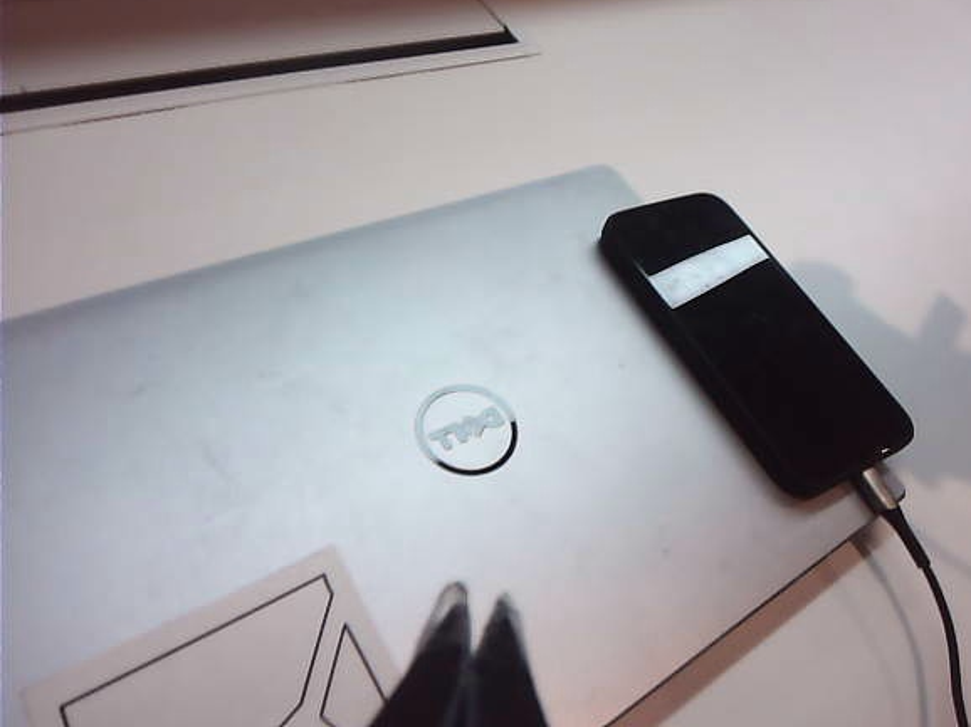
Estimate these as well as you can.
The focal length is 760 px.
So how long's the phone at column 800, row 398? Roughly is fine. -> The physical length of the phone at column 800, row 398 comes to roughly 6 inches.
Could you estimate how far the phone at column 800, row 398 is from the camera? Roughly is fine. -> The camera sees the phone at column 800, row 398 at a depth of 13 inches.
